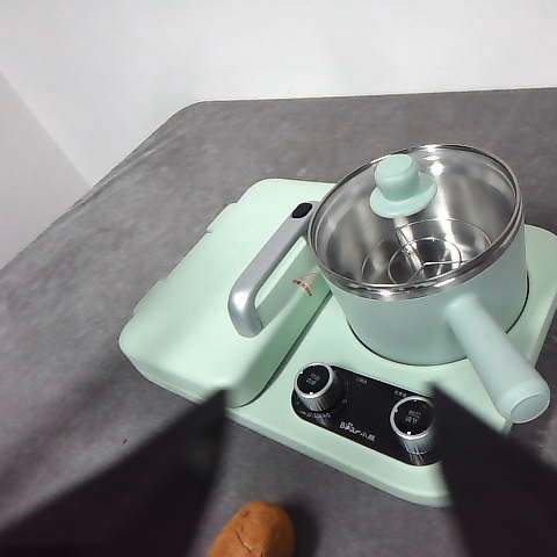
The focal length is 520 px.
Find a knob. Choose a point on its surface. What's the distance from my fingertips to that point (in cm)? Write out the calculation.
Where the fingertips would meet: at (329, 402), depth ≈ 12.3 cm
Knob: at (319, 389), depth ≈ 39.7 cm
Forward = object depth − fingertip depth = 39.7 − 12.3 = 27.4 cm
Right of the fingertips ≈ -0.5 cm
Down from the fingertips ≈ 5.6 cm
Distance = √(forward² + right² + down²) = √(27.4² + (-0.5)² + 5.6²) = 28.0 cm
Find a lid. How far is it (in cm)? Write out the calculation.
Position in the image: (420, 219)
Edges: (316, 257), (516, 185)
Apparent size = √((516 − 316)² + (257 − 185)²) = 213 px
Real size ≈ 15.3 cm
Distance from the camera = focal length × real size ÷ apparent size = 520 × 15.3 ÷ 213 = 37.4 cm
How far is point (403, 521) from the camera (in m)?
0.382
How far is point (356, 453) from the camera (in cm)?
37.0
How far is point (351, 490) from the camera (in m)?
0.411
